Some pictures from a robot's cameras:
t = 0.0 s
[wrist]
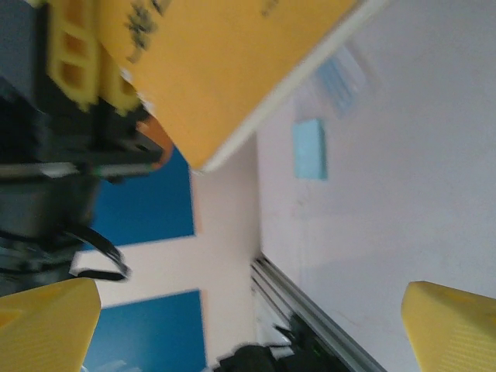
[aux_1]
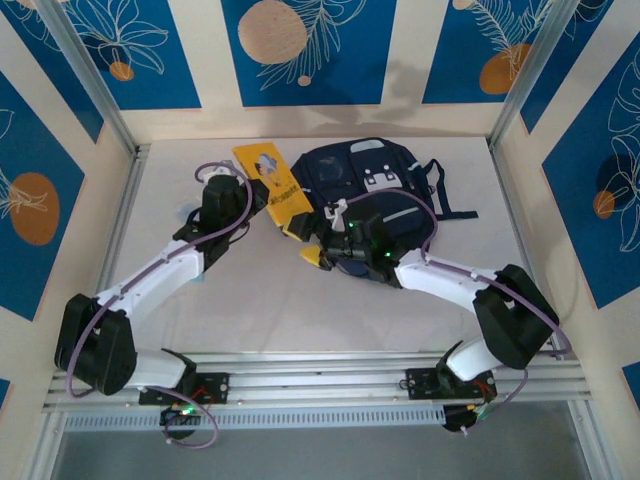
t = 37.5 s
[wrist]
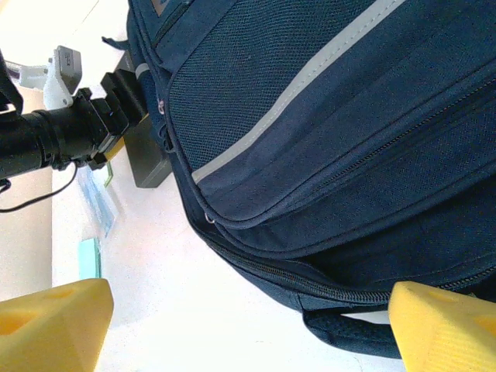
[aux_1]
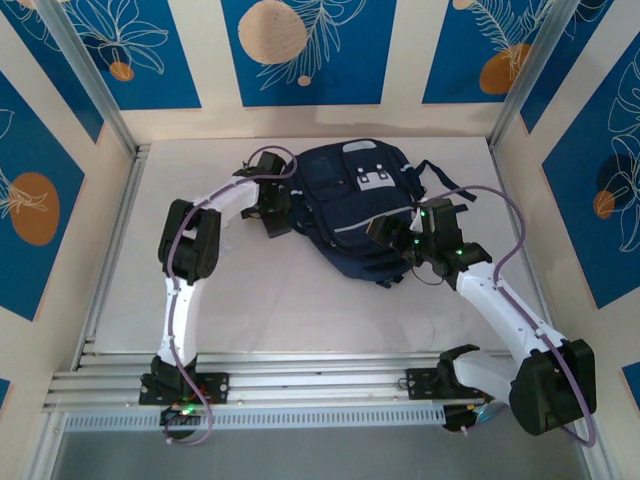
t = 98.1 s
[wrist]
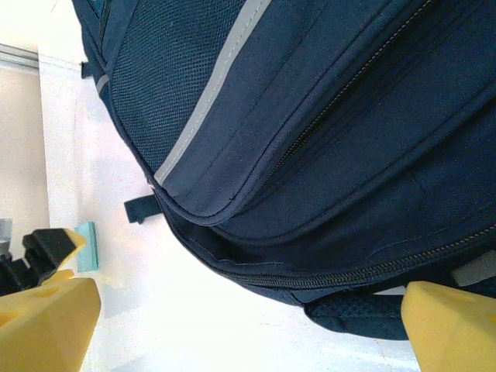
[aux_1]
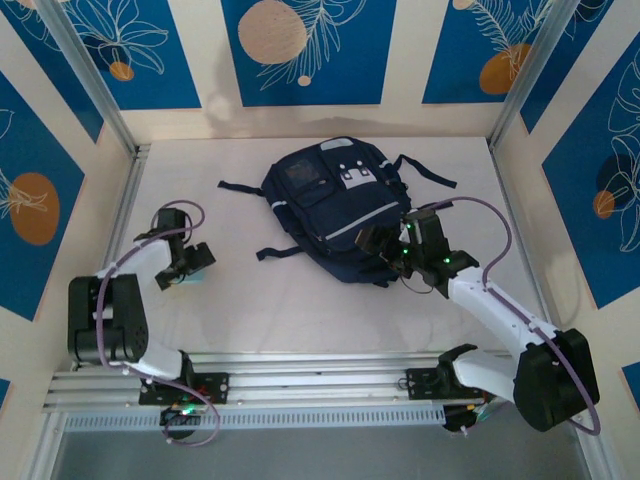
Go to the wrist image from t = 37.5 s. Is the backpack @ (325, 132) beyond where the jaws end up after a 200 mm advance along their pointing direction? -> no
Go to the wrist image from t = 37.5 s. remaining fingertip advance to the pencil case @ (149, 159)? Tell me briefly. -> Looks like 278 mm.
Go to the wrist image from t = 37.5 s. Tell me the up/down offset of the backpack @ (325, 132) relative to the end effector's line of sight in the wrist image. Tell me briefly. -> Just 24 mm up.
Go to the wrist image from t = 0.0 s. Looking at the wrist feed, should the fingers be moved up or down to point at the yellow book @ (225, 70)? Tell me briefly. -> Up from the camera's view.
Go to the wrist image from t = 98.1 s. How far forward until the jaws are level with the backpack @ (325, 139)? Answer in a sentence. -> It's 75 mm.
